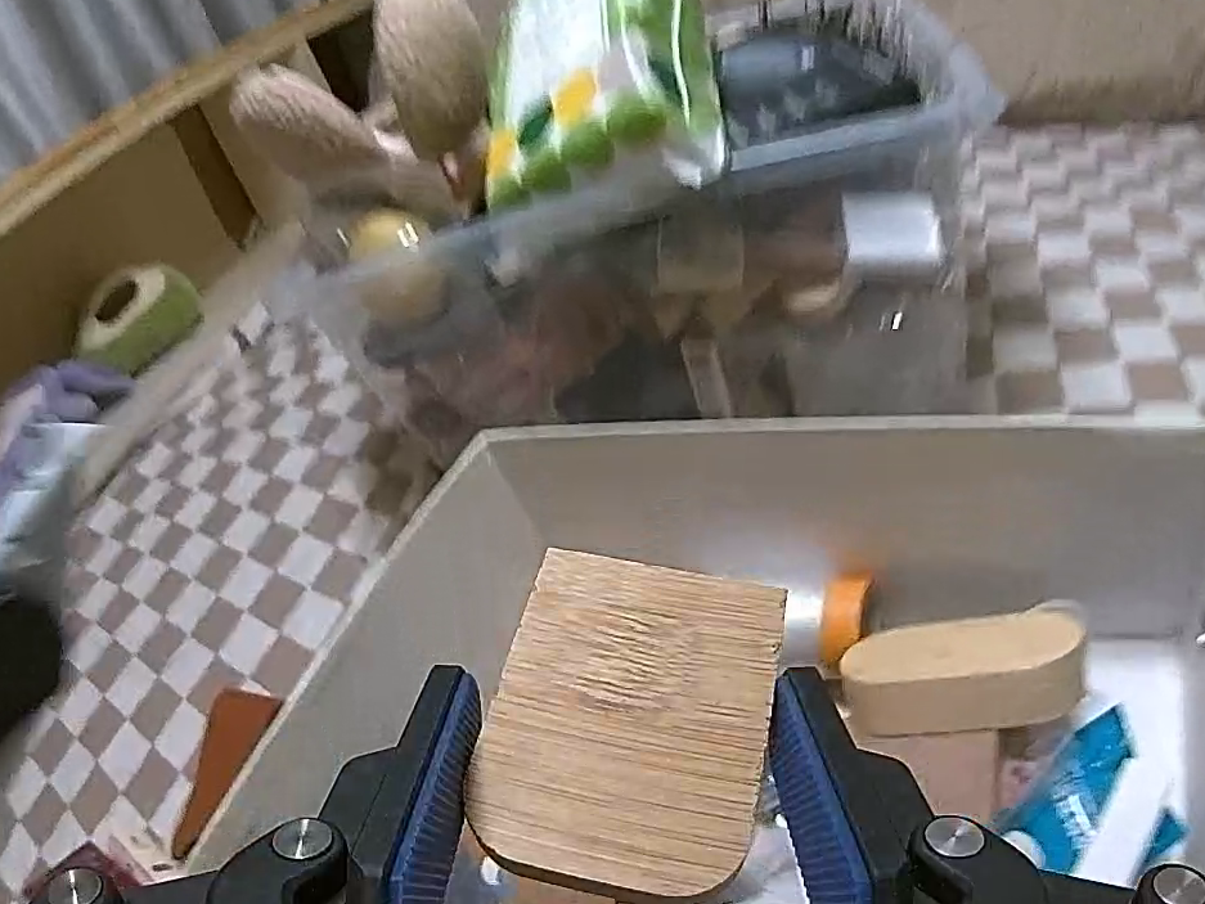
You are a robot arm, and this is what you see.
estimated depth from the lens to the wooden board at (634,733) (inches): 4.4
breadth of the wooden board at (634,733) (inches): 1.6
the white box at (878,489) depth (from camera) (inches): 11.2
